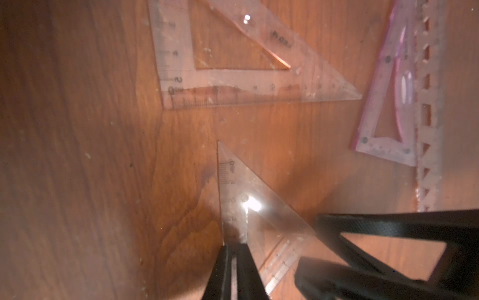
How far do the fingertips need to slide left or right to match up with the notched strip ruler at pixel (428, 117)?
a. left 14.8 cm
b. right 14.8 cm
b
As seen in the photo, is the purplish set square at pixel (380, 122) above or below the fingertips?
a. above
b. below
a
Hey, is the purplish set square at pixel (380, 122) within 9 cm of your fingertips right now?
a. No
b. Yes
a
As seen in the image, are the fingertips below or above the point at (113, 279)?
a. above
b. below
a
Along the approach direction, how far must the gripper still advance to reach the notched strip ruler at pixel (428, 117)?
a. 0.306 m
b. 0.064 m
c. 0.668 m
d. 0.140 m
b
